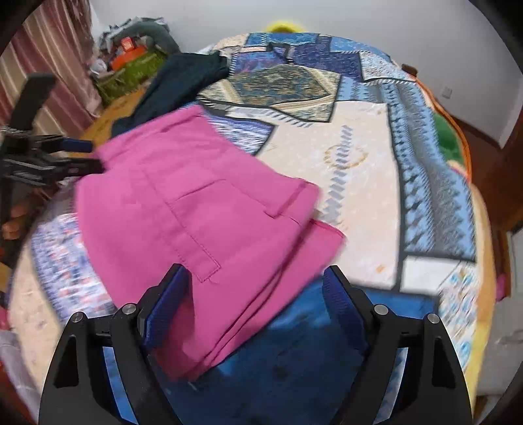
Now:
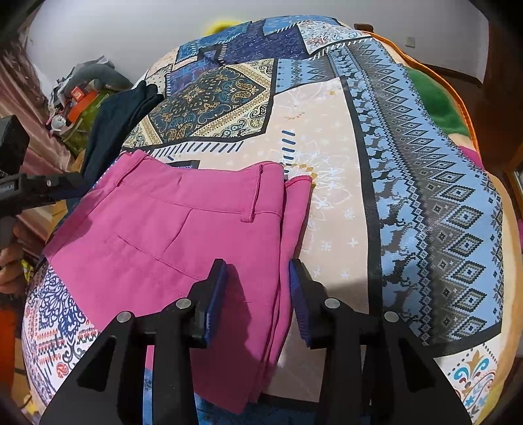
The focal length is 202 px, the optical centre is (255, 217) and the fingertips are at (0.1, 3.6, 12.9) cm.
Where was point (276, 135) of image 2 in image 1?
[338, 126]
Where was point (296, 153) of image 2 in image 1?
[352, 141]
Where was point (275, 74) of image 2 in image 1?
[339, 86]
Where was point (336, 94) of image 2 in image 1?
[382, 114]
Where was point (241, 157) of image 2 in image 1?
[311, 132]
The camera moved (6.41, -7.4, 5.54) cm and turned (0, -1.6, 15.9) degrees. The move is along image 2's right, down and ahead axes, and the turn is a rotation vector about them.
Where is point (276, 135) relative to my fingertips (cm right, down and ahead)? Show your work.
Match in image 1: (338, 126)
Lens distortion: too large to triangulate
Estimated depth ~ 19.3 cm
Right of the camera ~ 2.1 cm
Down from the camera ~ -8.3 cm
Offset = (right, down, depth) - fingertips = (2.1, -8.3, 19.3) - (0.1, 3.6, 12.9) = (2.0, -11.9, 6.4) cm
Between the fingers? no
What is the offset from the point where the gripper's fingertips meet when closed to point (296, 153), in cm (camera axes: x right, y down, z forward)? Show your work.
Match in image 1: (352, 141)
Lens distortion: too large to triangulate
Estimated depth ~ 16.9 cm
Right of the camera ~ 3.6 cm
Down from the camera ~ -5.6 cm
Offset = (right, down, depth) - fingertips = (3.6, -5.6, 16.9) - (0.1, 3.6, 12.9) = (3.5, -9.2, 4.0) cm
Between the fingers? no
